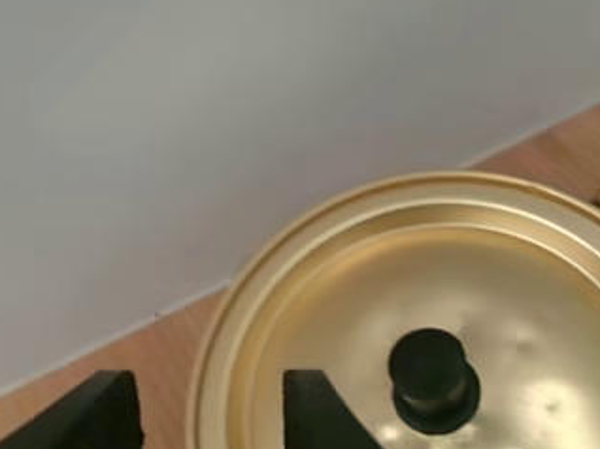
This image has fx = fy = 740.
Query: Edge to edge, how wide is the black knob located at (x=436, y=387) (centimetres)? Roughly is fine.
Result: 2 cm
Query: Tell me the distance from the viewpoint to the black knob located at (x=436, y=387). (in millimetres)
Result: 211 mm
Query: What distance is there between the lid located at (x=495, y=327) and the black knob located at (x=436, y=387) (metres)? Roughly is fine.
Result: 0.04 m
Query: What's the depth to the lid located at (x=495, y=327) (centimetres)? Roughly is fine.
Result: 24 cm
